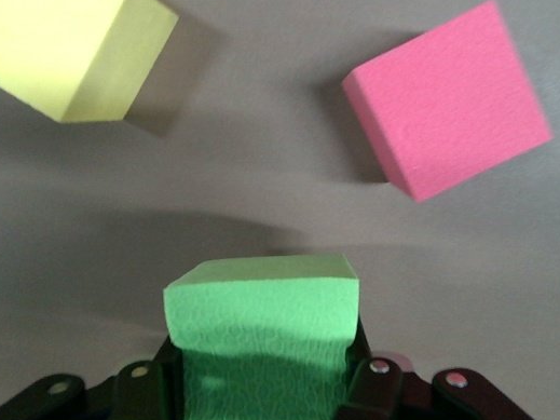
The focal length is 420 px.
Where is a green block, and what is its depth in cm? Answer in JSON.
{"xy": [263, 326], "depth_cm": 12.4}
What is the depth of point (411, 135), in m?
0.163
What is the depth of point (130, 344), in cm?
24.3
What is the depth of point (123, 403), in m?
0.096
